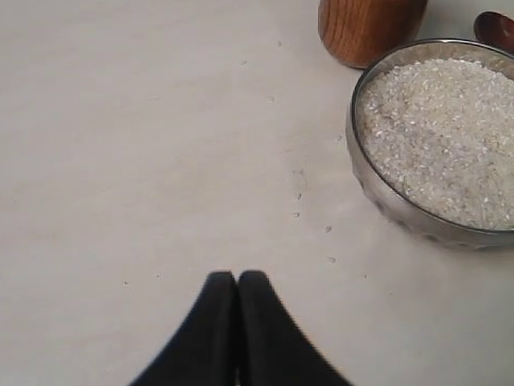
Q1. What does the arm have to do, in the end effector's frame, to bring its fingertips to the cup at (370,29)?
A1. right 9.7 centimetres, up 3.7 centimetres and forward 28.0 centimetres

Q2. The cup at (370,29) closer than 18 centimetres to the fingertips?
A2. no

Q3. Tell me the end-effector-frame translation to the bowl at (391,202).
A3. right 8.8 centimetres, down 4.6 centimetres and forward 16.7 centimetres

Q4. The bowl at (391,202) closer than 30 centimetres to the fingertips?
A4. yes

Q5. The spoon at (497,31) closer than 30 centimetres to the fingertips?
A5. no

